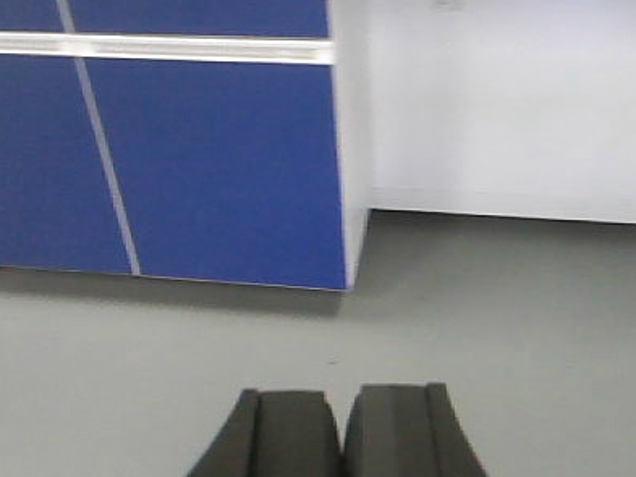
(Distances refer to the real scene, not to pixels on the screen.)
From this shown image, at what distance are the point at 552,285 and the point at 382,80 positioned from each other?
0.497 meters

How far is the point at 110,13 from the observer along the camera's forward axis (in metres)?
1.147

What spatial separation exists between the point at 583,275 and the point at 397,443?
146.4 centimetres

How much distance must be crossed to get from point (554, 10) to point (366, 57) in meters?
0.329

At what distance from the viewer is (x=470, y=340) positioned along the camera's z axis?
1.365m

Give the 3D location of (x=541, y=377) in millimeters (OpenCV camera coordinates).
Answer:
(361, 225, 1283)

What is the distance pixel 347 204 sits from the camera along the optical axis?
1.296 metres

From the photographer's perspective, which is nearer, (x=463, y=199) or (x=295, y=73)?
(x=295, y=73)

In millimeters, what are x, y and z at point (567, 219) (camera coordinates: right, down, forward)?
(502, -39, 1598)

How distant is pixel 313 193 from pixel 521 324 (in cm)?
44.4

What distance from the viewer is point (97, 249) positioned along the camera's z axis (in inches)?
56.25

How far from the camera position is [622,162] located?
1506mm

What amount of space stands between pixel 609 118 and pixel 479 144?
239mm

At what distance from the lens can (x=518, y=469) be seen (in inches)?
44.88

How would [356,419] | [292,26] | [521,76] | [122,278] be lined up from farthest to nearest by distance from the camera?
1. [122,278]
2. [521,76]
3. [292,26]
4. [356,419]

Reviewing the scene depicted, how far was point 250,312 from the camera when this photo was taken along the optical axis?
4.823 feet

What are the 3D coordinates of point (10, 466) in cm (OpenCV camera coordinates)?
(-46.0, 34.3, 122.3)

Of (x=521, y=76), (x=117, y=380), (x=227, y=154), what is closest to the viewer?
(x=227, y=154)

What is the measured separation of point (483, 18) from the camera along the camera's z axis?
1396 millimetres

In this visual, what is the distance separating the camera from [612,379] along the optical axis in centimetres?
126.8

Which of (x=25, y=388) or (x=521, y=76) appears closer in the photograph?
(x=25, y=388)

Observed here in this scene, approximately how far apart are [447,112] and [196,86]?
0.534 meters

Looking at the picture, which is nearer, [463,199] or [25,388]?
[25,388]
